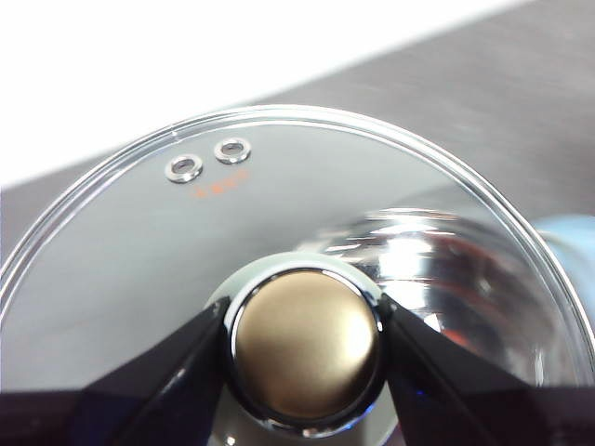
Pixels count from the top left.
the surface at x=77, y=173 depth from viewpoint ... 29.0in.
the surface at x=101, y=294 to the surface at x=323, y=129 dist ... 5.8in.
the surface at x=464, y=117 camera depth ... 27.1in.
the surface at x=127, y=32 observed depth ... 24.3in.
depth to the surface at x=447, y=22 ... 32.1in.
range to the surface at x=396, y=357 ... 4.3in.
